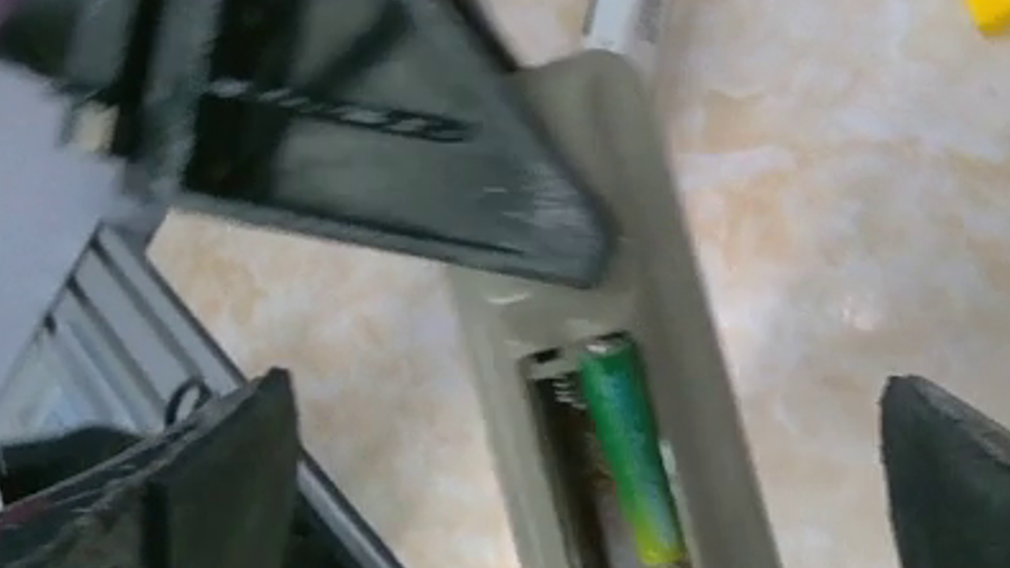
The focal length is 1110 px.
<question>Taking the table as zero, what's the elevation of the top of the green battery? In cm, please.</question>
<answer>21.1cm</answer>
